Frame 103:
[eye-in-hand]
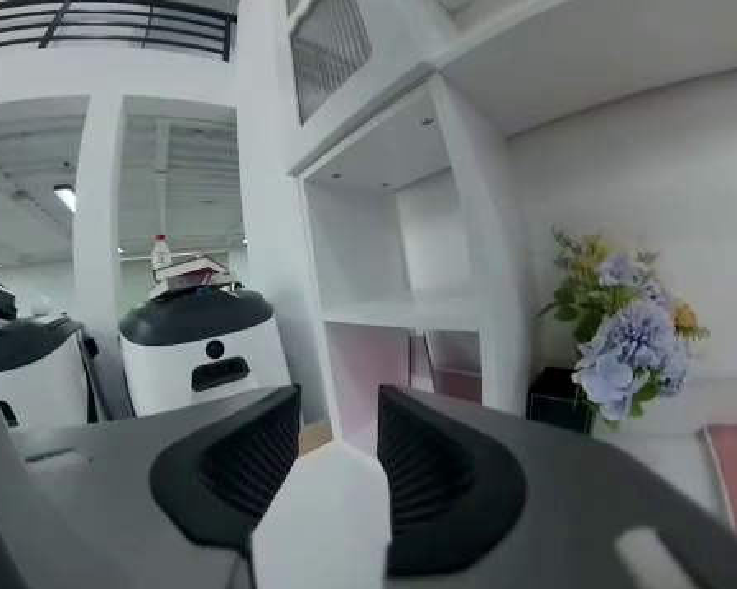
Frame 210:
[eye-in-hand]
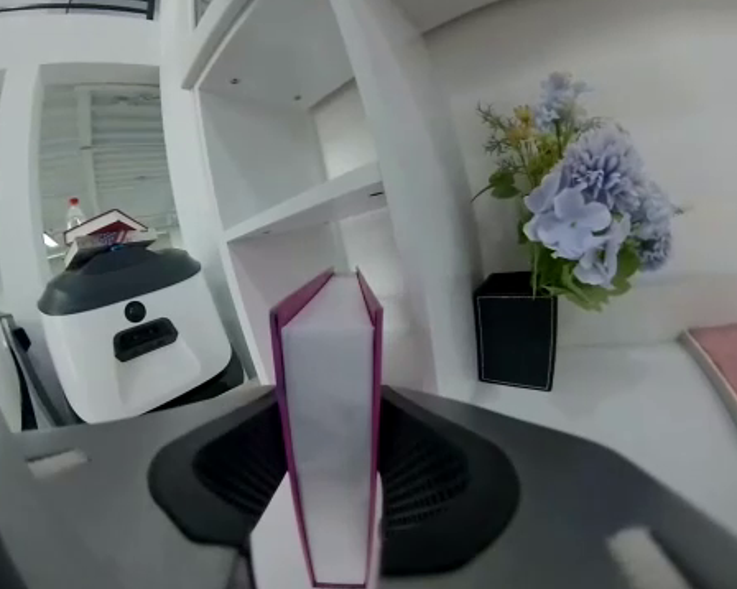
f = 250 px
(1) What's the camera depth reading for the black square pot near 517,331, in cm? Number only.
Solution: 26.6
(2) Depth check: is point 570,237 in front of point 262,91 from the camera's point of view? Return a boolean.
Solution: true
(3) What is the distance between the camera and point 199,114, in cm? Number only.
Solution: 26.0
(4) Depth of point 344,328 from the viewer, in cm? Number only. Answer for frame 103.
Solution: 43.7
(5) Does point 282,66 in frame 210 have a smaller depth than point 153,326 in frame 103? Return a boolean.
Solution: true
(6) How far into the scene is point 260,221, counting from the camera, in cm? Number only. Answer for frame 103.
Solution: 115.1
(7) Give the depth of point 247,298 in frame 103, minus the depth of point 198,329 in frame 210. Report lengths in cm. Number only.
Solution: 14.2
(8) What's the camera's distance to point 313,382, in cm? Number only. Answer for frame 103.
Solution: 99.4
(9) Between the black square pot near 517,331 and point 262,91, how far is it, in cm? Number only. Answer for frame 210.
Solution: 52.5
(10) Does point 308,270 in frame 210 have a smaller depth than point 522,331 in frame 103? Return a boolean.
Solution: false
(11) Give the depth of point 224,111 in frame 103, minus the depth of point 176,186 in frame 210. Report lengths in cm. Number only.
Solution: 32.2
